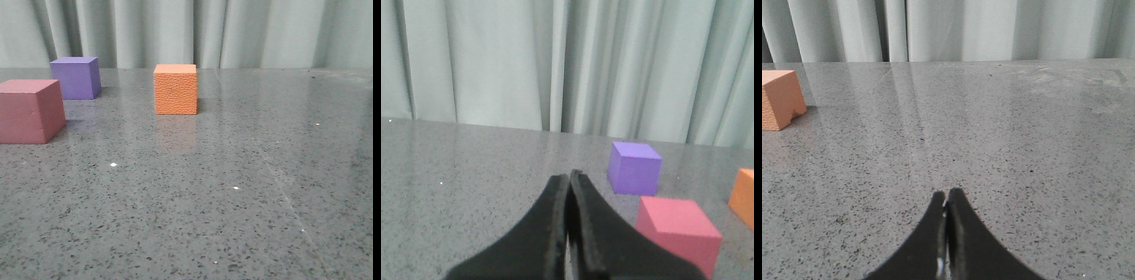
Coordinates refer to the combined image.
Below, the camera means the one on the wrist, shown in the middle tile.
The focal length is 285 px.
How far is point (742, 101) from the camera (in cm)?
67.8
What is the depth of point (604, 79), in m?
0.69
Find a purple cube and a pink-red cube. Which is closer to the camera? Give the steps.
Purple cube: pixel (634, 168), depth ~ 41.6 cm
Pink-red cube: pixel (678, 230), depth ~ 25.5 cm
Comparison: 25.5 < 41.6
Answer: pink-red cube
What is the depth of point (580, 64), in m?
0.66
